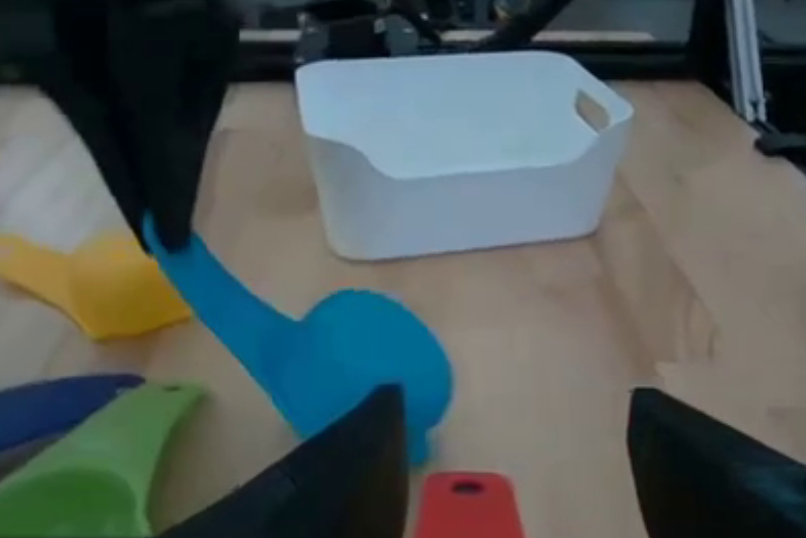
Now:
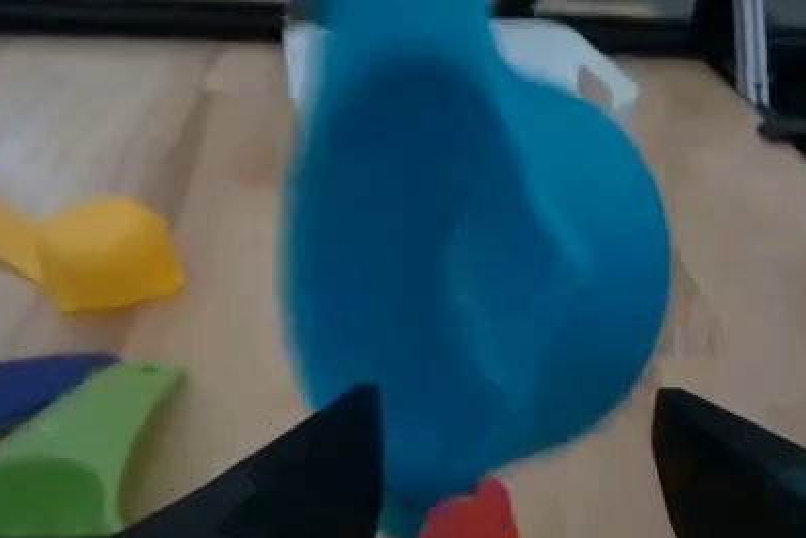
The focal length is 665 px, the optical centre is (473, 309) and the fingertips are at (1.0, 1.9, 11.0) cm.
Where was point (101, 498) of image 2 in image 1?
[131, 503]
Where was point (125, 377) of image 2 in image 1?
[149, 396]
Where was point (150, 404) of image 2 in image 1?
[173, 419]
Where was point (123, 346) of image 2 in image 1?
[148, 367]
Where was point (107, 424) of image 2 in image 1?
[134, 438]
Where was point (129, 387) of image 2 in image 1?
[153, 405]
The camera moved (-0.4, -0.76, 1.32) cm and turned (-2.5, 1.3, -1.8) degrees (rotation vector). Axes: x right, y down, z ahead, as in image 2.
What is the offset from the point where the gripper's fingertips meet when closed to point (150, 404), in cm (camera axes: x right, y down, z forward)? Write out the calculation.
In image 1: (173, 419)
Lens distortion: small
With the camera's turn undone = (173, 419) rotated by (2.5, -1.3, 1.8) degrees = (154, 381)
Parallax in y = 381 - 404 = -23 px
Pixels from centre = 381 - 309 = 72 px
Depth = (focal length * move down - pixels from centre * move ahead) / parallax = (665 * (-0.76) - 72 * 1.32) / (-23) = (-505.4 - 95.04) / (-23) = -600.44 / (-23) = 26.1 cm
Right of the camera = (x - centre x) * depth / focal length = (150 - 473) * 26.1 / 665 = -12.7 cm
Down from the camera = (y - centre y) * depth / focal length = (404 - 309) * 26.1 / 665 = 3.7 cm
Offset = (right, down, depth) - fingertips = (-12.7, 3.7, 26.1) - (1.0, 1.9, 11.0) = (-13.7, 1.8, 15.1) cm
Between the fingers? no
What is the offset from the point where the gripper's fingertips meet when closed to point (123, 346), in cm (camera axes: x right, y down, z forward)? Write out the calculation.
In image 1: (148, 367)
Lens distortion: small
With the camera's turn undone = (148, 367) rotated by (2.5, -1.3, 1.8) degrees = (129, 328)
Parallax in y = 328 - 346 = -18 px
Pixels from centre = 328 - 309 = 19 px
Depth = (focal length * move down - pixels from centre * move ahead) / parallax = (665 * (-0.76) - 19 * 1.32) / (-18) = (-505.4 - 25.08) / (-18) = -530.48 / (-18) = 29.5 cm
Right of the camera = (x - centre x) * depth / focal length = (123 - 473) * 29.5 / 665 = -15.5 cm
Down from the camera = (y - centre y) * depth / focal length = (346 - 309) * 29.5 / 665 = 1.6 cm
Offset = (right, down, depth) - fingertips = (-15.5, 1.6, 29.5) - (1.0, 1.9, 11.0) = (-16.5, -0.3, 18.5) cm
Between the fingers? no
